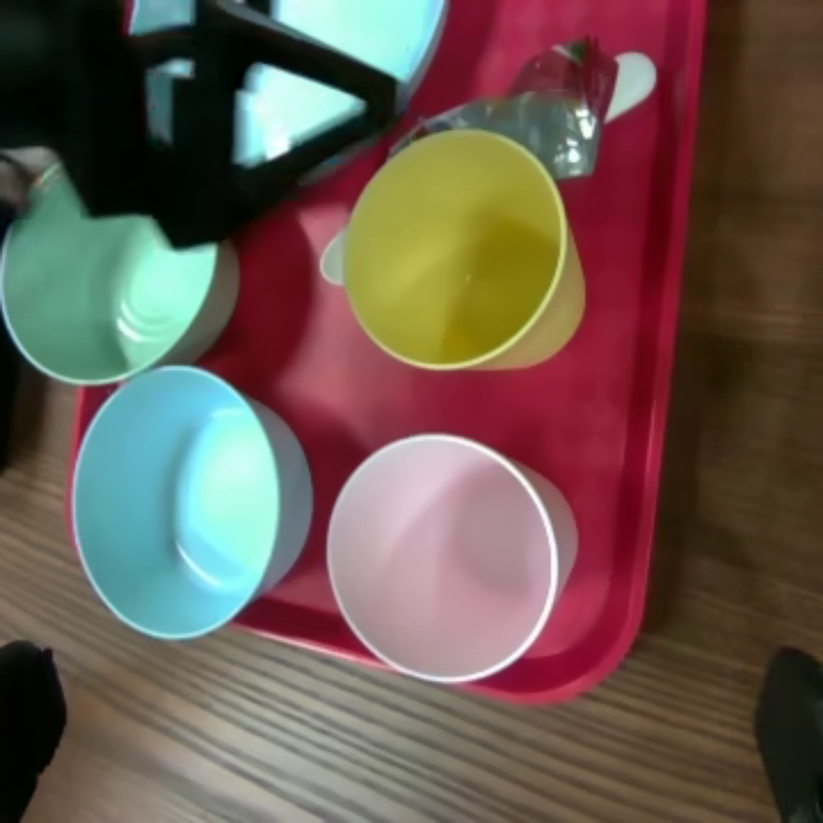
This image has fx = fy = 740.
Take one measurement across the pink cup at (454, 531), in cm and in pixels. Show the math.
Actual span ≈ 8.4 cm
Edge pixels: (393, 668), (491, 451)
Span in the image = √((491 − 393)² + (668 − 451)²) = 238 px
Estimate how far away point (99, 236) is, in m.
0.387
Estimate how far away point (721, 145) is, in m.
0.283
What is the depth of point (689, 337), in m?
0.284
